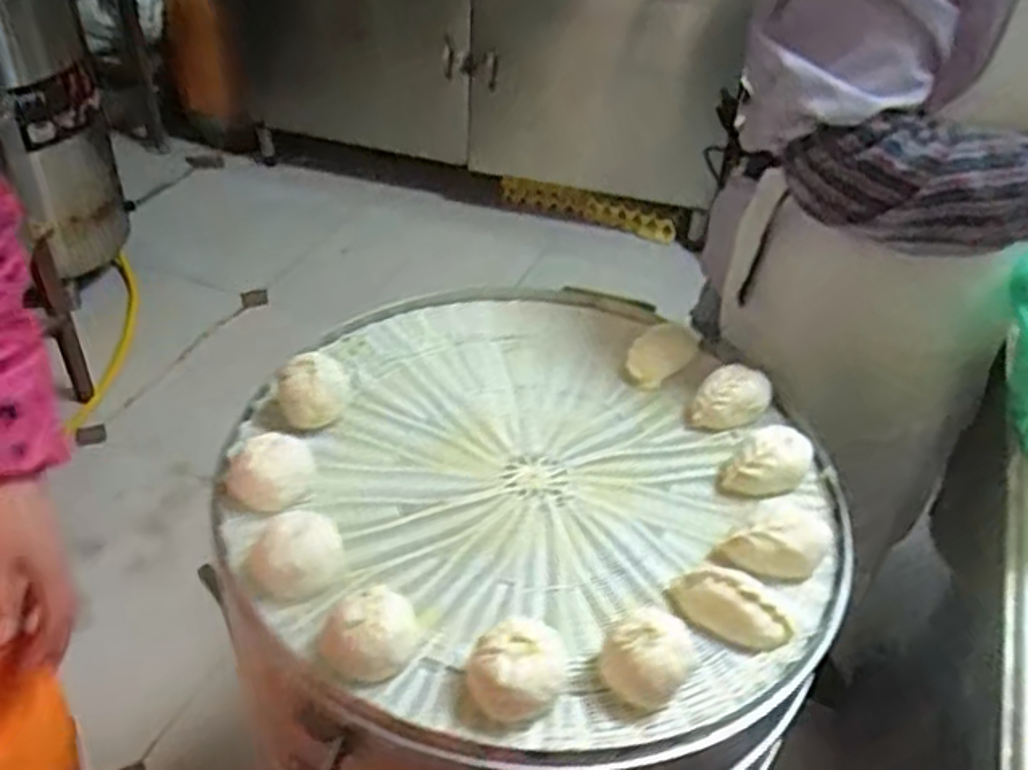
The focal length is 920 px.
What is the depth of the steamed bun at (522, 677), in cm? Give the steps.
Opposite edges: (515, 616), (515, 724)
Physical span ≈ 7.7 cm
Span in the image = 724 − 616 = 108 px
Distance = focal length × physical span / span in the image = 920 × 7.7 / 108 = 65.6 cm
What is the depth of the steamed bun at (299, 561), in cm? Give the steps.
Opposite edges: (241, 563), (345, 563)
Physical span ≈ 8.2 cm
Span in the image = 345 − 241 = 104 px
Distance = focal length × physical span / span in the image = 920 × 8.2 / 104 = 72.5 cm
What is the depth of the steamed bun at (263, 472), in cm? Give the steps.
Opposite edges: (223, 473), (315, 473)
Physical span ≈ 7.9 cm
Span in the image = 315 − 223 = 92 px
Distance = focal length × physical span / span in the image = 920 × 7.9 / 92 = 79.0 cm
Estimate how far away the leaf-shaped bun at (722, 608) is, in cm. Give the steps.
Opposite edges: (675, 578), (790, 639)
Physical span ≈ 10.2 cm
Span in the image = √((790 − 675)² + (639 − 578)²) = 130 px
Distance = focal length × physical span / span in the image = 920 × 10.2 / 130 = 72.2 cm
